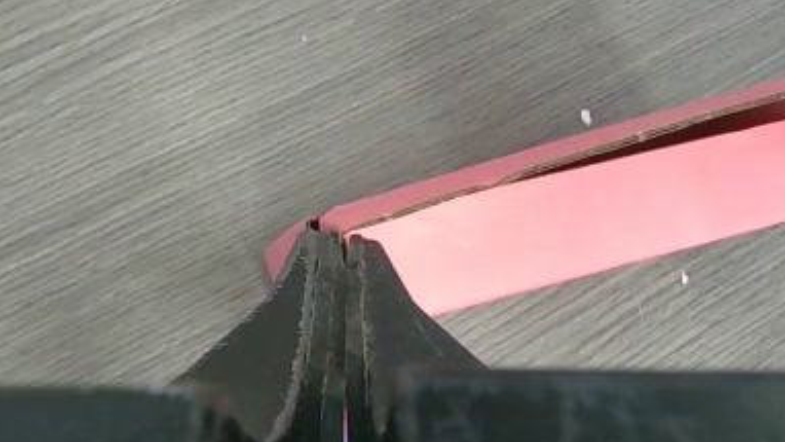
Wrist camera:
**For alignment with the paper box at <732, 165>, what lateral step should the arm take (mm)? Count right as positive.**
+87

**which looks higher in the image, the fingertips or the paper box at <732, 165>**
The paper box at <732, 165>.

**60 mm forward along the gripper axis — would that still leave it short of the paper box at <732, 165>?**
No.

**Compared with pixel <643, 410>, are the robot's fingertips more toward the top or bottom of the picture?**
Top.

